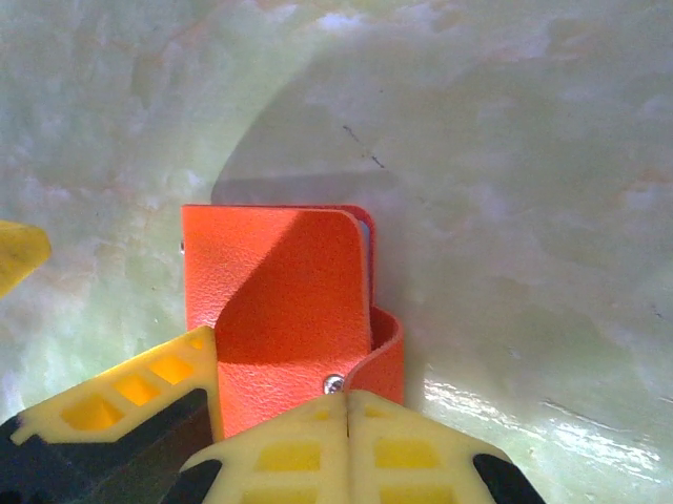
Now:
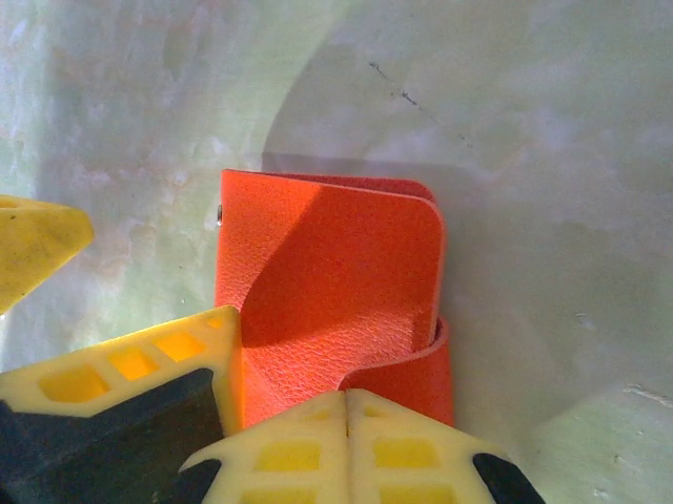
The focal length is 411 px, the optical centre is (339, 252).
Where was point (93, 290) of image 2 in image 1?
[50, 304]
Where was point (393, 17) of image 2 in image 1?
[365, 89]
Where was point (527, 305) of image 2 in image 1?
[470, 338]
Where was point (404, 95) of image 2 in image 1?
[373, 158]
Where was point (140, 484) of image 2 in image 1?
moved
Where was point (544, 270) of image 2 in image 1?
[483, 312]
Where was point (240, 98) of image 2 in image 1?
[216, 137]
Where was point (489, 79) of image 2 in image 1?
[445, 156]
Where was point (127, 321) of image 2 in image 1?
[93, 337]
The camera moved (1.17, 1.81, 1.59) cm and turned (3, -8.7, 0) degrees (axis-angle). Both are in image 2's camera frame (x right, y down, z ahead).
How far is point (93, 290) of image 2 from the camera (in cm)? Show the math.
Match in image 1: (50, 304)
Lens distortion: small
With the camera's turn undone = (50, 304) rotated by (-3, 8.7, 0) degrees = (133, 321)
Disparity in x = 133 - 93 = 40 px
Pixels from centre = 133 - 339 = -206 px
Depth = (focal length × move right - pixels from centre × move ahead) / disparity = (411 × 1.17 - (-206) × 1.59) / 40 = (480.87 - (-327.54)) / 40 = 808.41 / 40 = 20.2 cm
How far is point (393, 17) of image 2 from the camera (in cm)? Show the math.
Match in image 1: (365, 89)
Lens distortion: small
With the camera's turn undone = (365, 89) rotated by (-3, 8.7, 0) degrees = (428, 110)
Disparity in y = 110 - 17 = 93 px
Pixels from centre = 110 - 252 = -142 px
Depth = (focal length × move down - pixels from centre × move ahead) / disparity = (411 × 1.81 - (-142) × 1.59) / 93 = (743.91 - (-225.78)) / 93 = 969.69 / 93 = 10.4 cm
